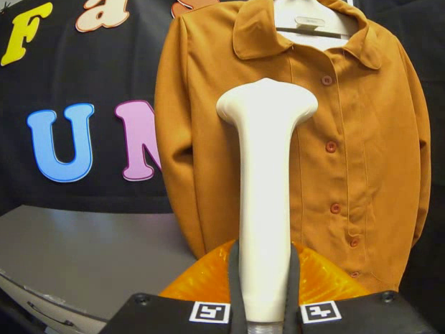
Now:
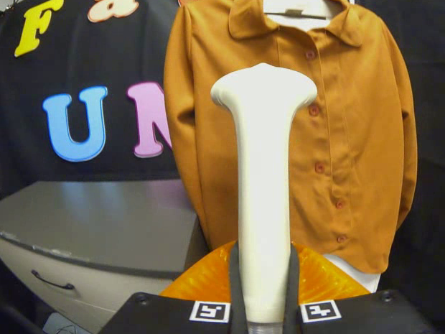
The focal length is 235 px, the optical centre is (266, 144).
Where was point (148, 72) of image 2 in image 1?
[138, 90]
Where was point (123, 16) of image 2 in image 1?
[112, 27]
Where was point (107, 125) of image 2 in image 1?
[94, 145]
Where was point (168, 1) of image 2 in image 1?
[161, 11]
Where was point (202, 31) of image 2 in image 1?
[200, 49]
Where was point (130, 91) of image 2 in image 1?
[119, 110]
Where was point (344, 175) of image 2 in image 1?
[360, 213]
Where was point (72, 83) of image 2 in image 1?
[58, 99]
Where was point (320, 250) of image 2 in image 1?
hidden
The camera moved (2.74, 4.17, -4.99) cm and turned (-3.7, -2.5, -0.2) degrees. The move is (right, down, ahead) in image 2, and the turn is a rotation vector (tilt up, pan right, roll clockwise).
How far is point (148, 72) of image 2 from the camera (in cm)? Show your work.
Same point in image 1: (138, 90)
Lens distortion: too large to triangulate
Depth ≈ 77.0 cm
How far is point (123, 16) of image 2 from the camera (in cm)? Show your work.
Same point in image 1: (112, 27)
Lens distortion: too large to triangulate
Depth ≈ 68.4 cm
